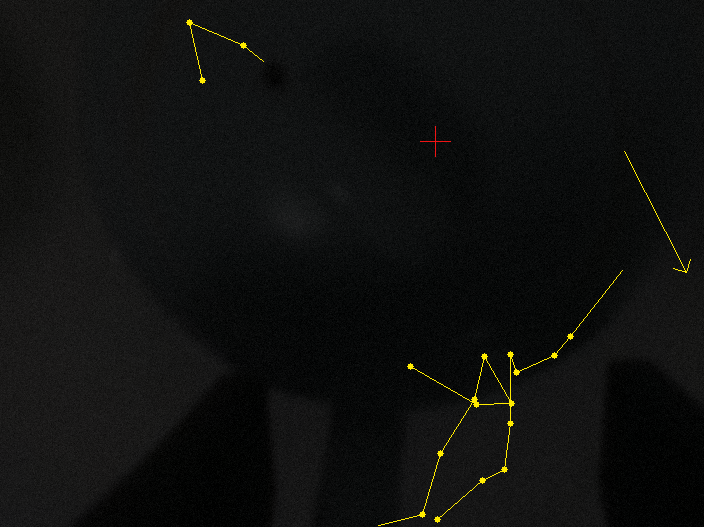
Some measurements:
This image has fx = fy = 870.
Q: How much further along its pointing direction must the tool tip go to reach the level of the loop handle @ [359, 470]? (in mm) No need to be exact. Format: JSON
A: {"value_mm": 37}
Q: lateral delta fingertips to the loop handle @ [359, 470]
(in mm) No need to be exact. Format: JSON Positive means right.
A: {"right_mm": -9}
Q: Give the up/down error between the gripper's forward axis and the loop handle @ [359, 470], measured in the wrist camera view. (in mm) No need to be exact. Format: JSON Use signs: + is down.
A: {"down_mm": 43}
